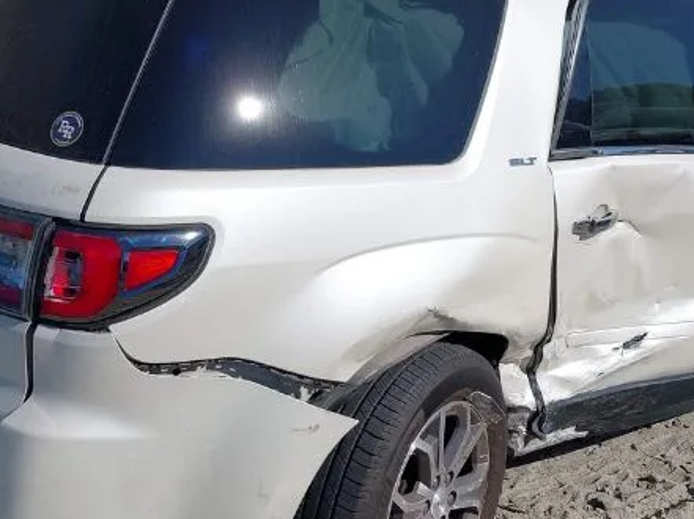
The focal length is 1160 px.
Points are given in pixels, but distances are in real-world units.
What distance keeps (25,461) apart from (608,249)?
1744mm

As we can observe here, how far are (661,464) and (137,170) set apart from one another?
100 inches

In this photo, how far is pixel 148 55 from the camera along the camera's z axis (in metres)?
2.58

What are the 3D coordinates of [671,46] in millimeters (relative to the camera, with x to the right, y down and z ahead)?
(1041, -685, 3687)

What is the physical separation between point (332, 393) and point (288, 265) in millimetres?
341

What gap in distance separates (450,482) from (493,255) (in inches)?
24.8

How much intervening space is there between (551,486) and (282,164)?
1.89 m

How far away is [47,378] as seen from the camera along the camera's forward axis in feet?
8.05

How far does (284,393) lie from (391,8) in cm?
104

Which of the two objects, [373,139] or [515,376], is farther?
[515,376]

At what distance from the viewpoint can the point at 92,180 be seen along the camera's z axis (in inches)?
97.0

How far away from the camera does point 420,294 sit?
281cm

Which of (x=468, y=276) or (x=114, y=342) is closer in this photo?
(x=114, y=342)

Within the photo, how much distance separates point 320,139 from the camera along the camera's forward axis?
2718 mm

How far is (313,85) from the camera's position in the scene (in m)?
2.75

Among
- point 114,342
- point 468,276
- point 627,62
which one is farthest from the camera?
point 627,62

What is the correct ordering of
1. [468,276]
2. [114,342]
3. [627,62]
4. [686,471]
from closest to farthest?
[114,342]
[468,276]
[627,62]
[686,471]

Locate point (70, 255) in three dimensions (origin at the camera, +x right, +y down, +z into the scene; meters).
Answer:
(-0.57, -0.01, 2.42)

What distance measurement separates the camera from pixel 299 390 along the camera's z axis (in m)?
2.64

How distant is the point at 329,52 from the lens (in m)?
2.80

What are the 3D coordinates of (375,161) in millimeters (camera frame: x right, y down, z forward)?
(69, -237, 2800)

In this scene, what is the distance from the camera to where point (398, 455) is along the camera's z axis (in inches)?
110
